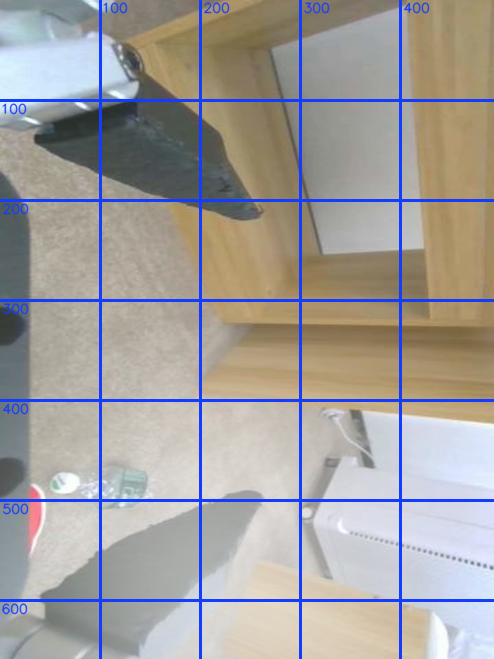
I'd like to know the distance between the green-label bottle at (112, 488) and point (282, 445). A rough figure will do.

637 millimeters.

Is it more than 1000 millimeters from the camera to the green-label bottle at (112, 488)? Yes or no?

No.

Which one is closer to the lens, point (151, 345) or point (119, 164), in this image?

Point (119, 164).

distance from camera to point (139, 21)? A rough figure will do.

662 millimeters.

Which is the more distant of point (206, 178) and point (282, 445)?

Point (282, 445).

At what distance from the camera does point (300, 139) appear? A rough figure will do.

1020 millimeters.

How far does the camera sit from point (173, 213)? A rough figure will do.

723 millimeters.

